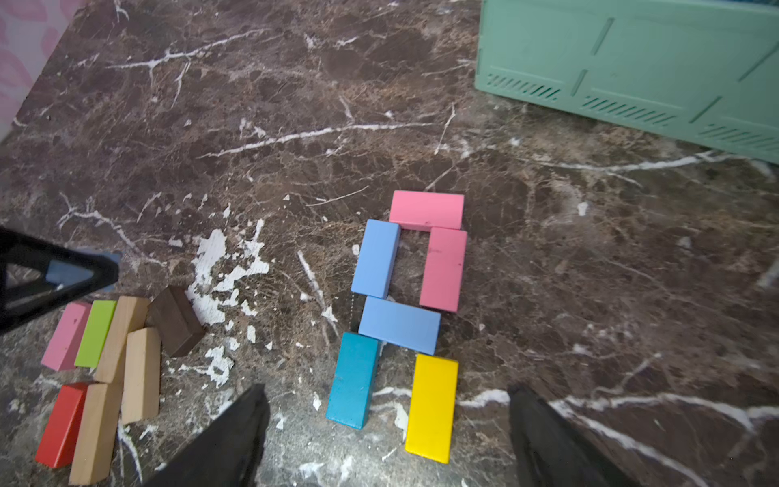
Looking at the teal brick at <353, 380>, how wide is it?
a. 0.018 meters b. 0.031 meters

b

Looking at the pink top bar at <426, 209>, how wide is it?
a. 0.016 meters b. 0.032 meters c. 0.062 meters d. 0.122 meters

b

Please estimate how far the light blue crossbar at <398, 325> lies from the teal brick at <353, 380>.
a. 0.107 meters b. 0.051 meters

b

How wide is the yellow brick at <432, 408> from the gripper's point of view?
a. 0.256 meters b. 0.031 meters c. 0.126 meters d. 0.062 meters

b

Which has the larger depth value, the teal brick at <353, 380> or the green brick at <95, 333>?
a. the teal brick b. the green brick

b

What's your best estimate of how long the pink top bar at <426, 209> is?
a. 0.129 meters b. 0.279 meters c. 0.060 meters d. 0.028 meters

c

Can you tell me which is farther away, the yellow brick at <432, 408> or the pink top bar at <426, 209>?
a. the yellow brick b. the pink top bar

b

How far off is the dark brown brick at <177, 321> from whoever took this picture?
a. 0.256 meters b. 0.129 meters c. 0.505 meters

a

